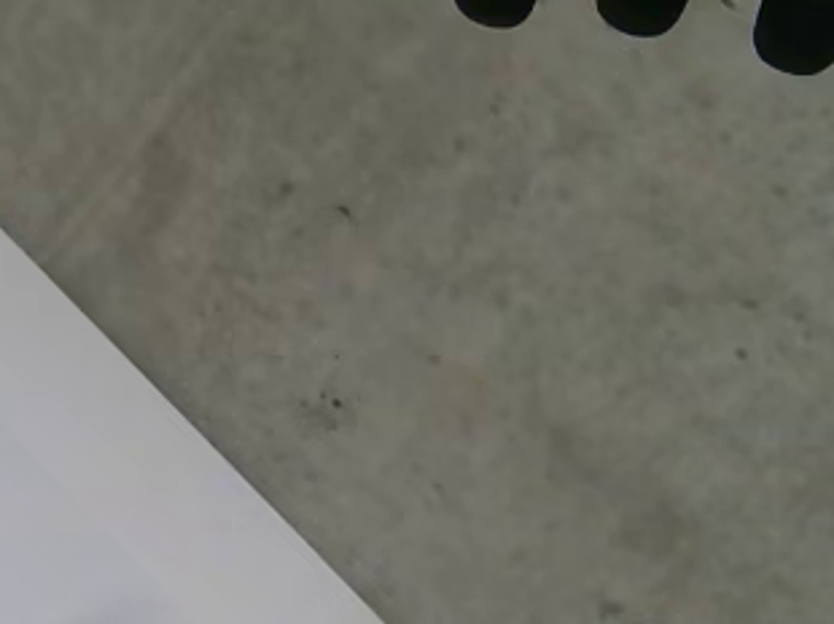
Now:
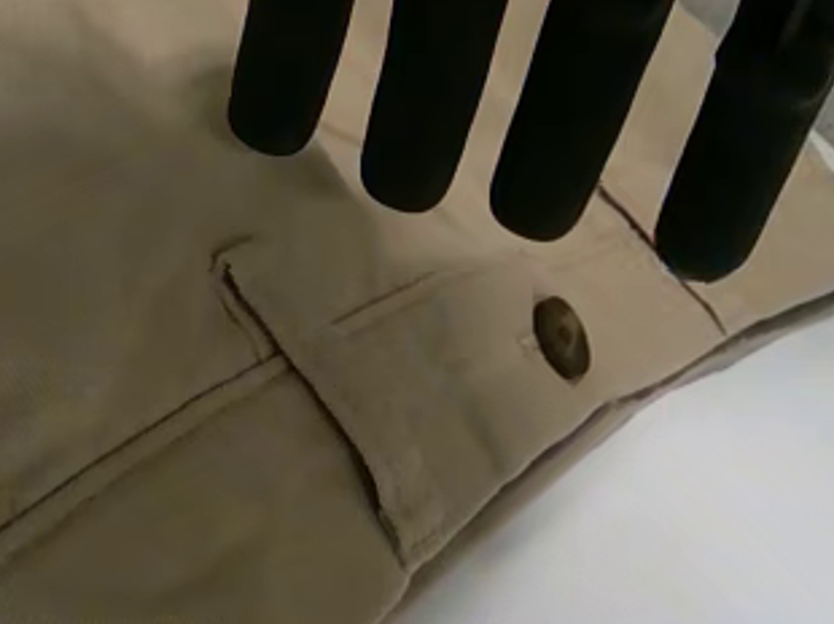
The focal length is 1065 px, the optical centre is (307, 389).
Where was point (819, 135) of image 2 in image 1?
[256, 489]
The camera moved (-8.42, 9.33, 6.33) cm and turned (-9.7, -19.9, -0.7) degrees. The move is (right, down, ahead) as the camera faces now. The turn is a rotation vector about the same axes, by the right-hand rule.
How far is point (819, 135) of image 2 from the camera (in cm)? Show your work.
In image 1: (256, 489)
Lens distortion: small
With the camera's turn undone = (256, 489) rotated by (9.7, 19.9, 0.7) degrees = (636, 309)
Disparity in x = 636 − 819 = -183 px
Pixels from centre = 636 − 307 = 329 px
Depth = (focal length × move right − pixels from centre × move ahead) ÷ disparity = (1065 × (-8.42) − 329 × 6.33) ÷ (-183) = (-8967.3 − 2082.57) ÷ (-183) = -11049.87 ÷ (-183) = 60.4 cm
